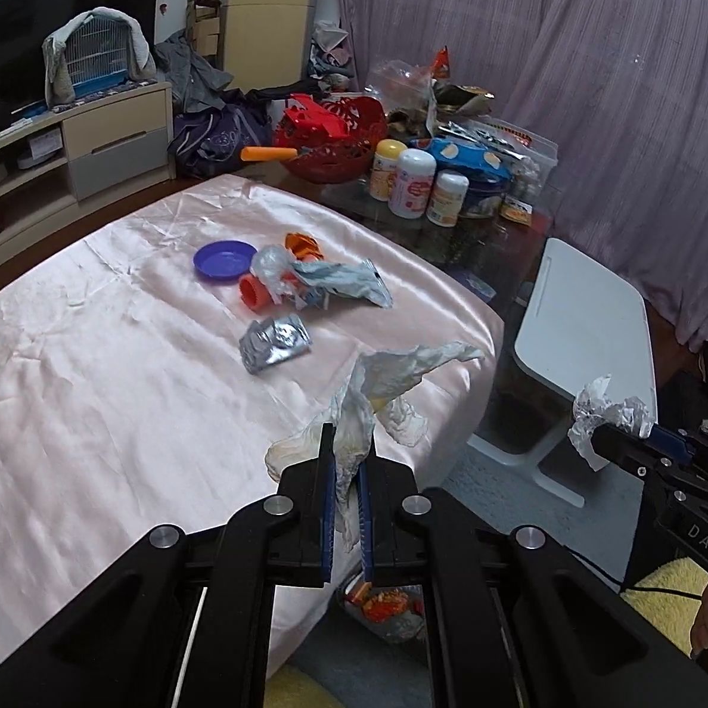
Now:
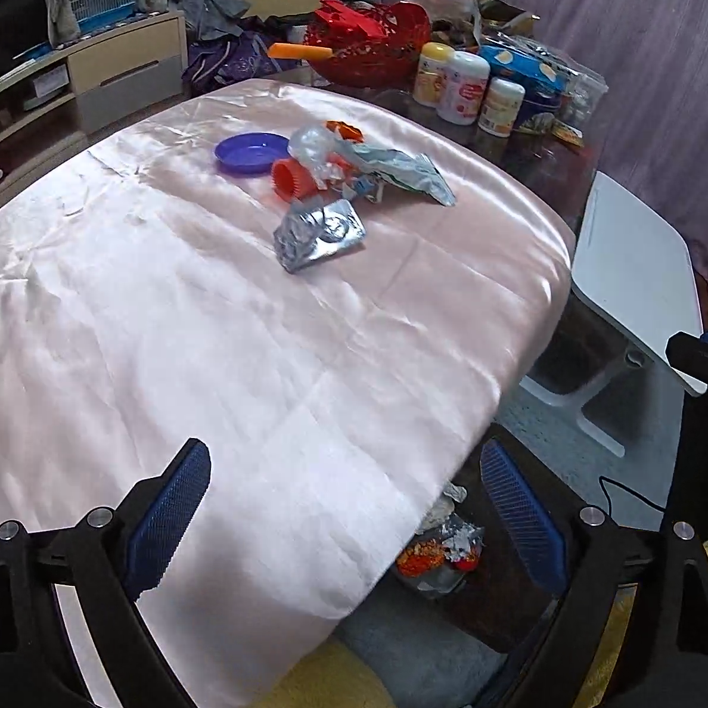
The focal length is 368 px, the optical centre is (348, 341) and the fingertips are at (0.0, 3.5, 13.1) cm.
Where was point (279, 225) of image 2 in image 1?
[243, 335]
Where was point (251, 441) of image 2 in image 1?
[222, 501]
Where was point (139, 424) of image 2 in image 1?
[140, 486]
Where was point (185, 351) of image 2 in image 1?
[174, 434]
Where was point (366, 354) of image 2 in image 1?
[307, 440]
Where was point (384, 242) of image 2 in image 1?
[327, 345]
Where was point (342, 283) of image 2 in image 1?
[291, 382]
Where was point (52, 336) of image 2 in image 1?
[67, 413]
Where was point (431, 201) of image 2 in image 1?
[370, 304]
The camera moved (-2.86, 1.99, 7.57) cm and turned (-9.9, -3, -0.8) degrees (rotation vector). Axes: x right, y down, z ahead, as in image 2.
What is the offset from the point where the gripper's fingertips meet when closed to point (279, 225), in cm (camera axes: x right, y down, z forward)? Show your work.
Same point in image 1: (243, 335)
Lens distortion: too large to triangulate
Estimated depth ≈ 25.4 cm
Right of the camera ≈ -5.0 cm
Down from the camera ≈ -8.4 cm
From the fingertips = (right, down, depth) - fingertips = (-5.0, -8.4, 25.4) - (0.0, 3.5, 13.1) = (-5.0, -11.9, 12.3) cm
Is that point where the fingertips would close? no
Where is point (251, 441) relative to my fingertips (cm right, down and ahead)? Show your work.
Same point in image 1: (222, 501)
Lens distortion: too large to triangulate
Estimated depth ≈ 18.4 cm
Right of the camera ≈ -5.1 cm
Down from the camera ≈ 5.3 cm
From the fingertips = (right, down, depth) - fingertips = (-5.1, 5.3, 18.4) - (0.0, 3.5, 13.1) = (-5.1, 1.8, 5.3) cm
Is that point where the fingertips would close? no
